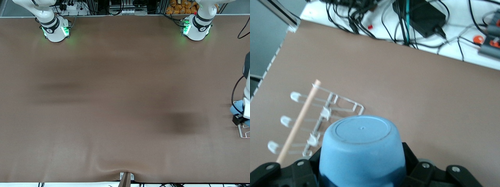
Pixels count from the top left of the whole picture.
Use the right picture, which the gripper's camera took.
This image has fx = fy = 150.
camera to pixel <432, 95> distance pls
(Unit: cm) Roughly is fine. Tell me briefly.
About 44 centimeters.
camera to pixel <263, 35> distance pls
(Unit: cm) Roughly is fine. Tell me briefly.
About 195 centimeters.
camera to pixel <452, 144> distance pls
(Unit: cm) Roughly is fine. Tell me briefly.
About 40 centimeters.
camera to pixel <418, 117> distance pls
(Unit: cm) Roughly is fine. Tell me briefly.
About 44 centimeters.
